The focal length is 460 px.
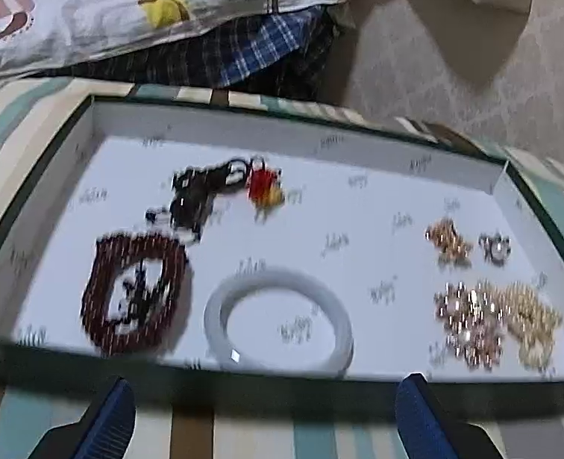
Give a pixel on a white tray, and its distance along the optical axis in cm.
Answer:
[527, 203], 31.4 cm

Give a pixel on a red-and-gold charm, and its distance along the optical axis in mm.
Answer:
(264, 187), 288 mm

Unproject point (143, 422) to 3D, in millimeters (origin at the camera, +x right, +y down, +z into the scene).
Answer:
(-55, 76, 165)

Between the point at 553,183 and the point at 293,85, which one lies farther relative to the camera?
the point at 293,85

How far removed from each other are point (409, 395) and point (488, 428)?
124mm

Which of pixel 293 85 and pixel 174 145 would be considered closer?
pixel 174 145

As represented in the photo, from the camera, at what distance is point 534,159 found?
0.510 m

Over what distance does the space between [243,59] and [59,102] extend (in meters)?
0.507

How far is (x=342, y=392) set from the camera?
0.539 ft

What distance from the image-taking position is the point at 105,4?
601 millimetres

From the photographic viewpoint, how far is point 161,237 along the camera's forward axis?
9.08 inches

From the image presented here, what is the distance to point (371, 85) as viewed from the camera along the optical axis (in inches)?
39.81

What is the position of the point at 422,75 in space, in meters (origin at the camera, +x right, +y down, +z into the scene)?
(0.301, -0.333, 0.915)

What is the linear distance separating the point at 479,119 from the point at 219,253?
0.805m

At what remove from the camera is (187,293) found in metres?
0.220

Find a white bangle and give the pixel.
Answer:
[277,318]

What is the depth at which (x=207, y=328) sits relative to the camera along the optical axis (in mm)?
203

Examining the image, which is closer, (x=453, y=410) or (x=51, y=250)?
(x=453, y=410)

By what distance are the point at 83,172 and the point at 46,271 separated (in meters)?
0.090

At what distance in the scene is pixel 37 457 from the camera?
2.84 inches

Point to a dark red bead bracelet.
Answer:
[131, 292]
